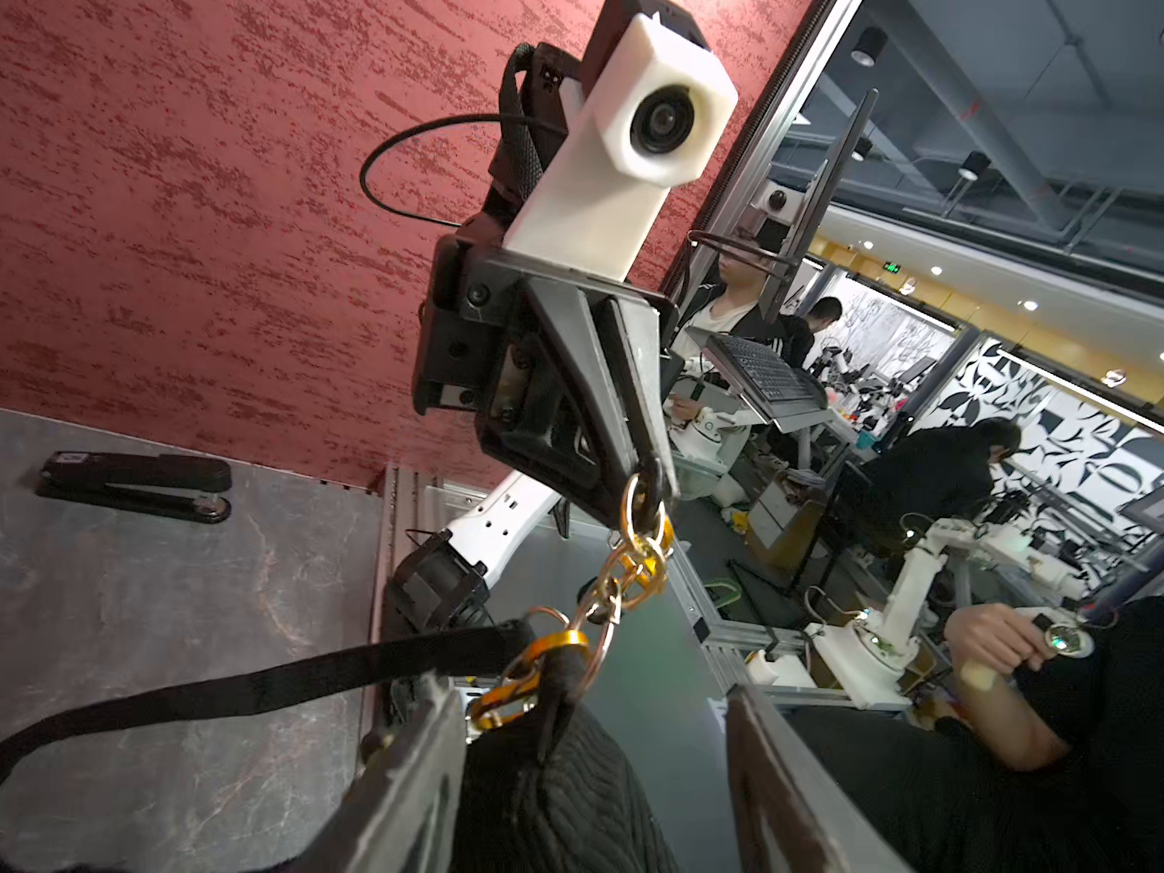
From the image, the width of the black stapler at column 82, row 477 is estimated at 53 mm.
